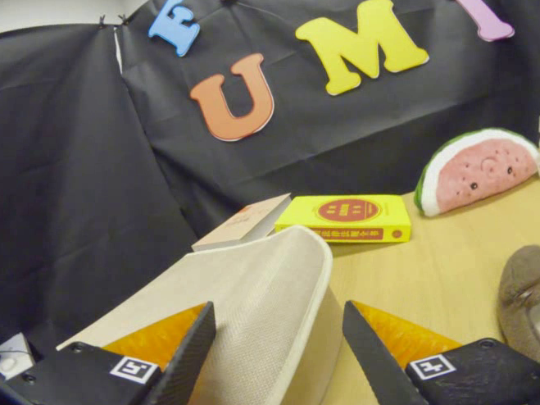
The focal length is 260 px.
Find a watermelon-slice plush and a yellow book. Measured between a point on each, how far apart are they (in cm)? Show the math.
Watermelon-slice plush: at (487, 159), depth ~ 40.6 cm
Yellow book: at (349, 218), depth ~ 48.7 cm
Gap across the image ~ 30.9 cm
Depth gap = 48.7 - 40.6 = 8.1 cm
Distance = sqrt(gap across the image**2 + depth gap**2) = sqrt(30.9**2 + 8.1**2) = 31.9 cm
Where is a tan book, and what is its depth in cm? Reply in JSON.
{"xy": [247, 226], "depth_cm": 55.4}
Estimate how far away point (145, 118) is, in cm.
99.4
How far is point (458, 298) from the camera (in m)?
0.242
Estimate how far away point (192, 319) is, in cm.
12.0
